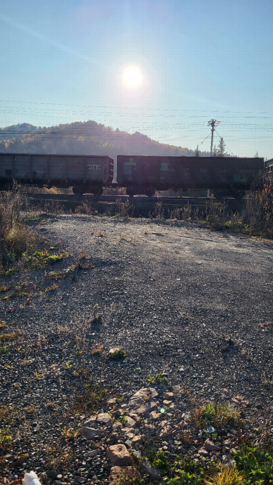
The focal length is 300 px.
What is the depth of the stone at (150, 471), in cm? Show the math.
Edge pixels: (140, 461), (160, 479)
True span ≈ 20.0 cm
Apparent span = √((160 − 140)² + (479 − 461)²) = 27 px
Depth = focal length × true span / apparent span = 300 × 20.0 / 27 = 222.2 cm
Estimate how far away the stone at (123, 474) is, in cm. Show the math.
Edge pixels: (109, 473), (134, 474)
True span ≈ 18.0 cm
Apparent span = √((134 − 109)² + (474 − 473)²) = 25 px
Depth = focal length × true span / apparent span = 300 × 18.0 / 25 = 216.0 cm
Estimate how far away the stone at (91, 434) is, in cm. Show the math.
Edge pixels: (81, 429), (103, 433)
True span ≈ 18.8 cm
Apparent span = √((103 − 81)² + (433 − 429)²) = 22 px
Depth = focal length × true span / apparent span = 300 × 18.8 / 22 = 256.4 cm
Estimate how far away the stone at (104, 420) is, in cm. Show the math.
Edge pixels: (96, 419), (111, 419)
True span ≈ 13.8 cm
Apparent span = 111 − 96 = 15 px
Depth = focal length × true span / apparent span = 300 × 13.8 / 15 = 276.0 cm
